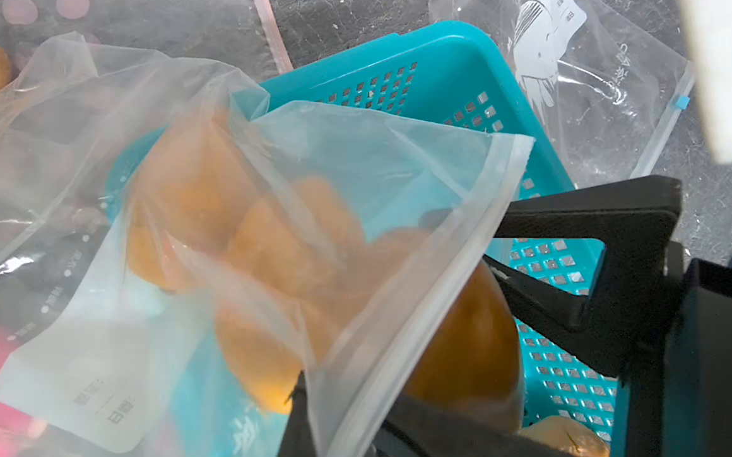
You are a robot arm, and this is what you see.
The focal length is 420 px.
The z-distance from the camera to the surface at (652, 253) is 5 in.
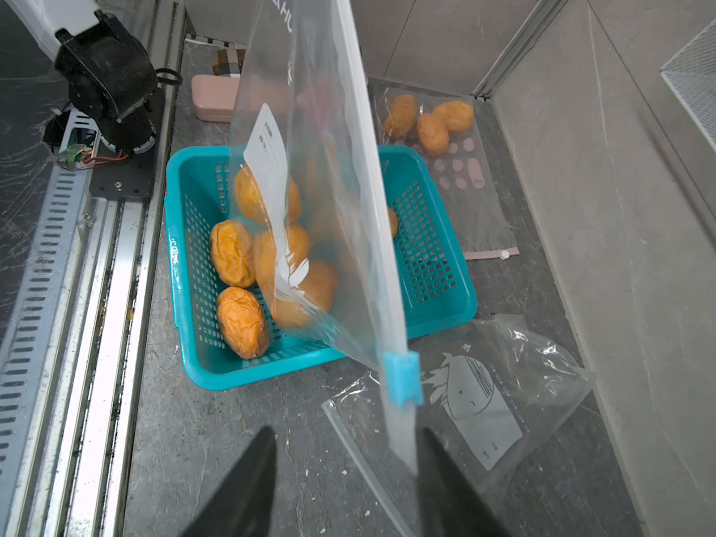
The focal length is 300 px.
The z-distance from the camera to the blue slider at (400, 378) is 3 in.
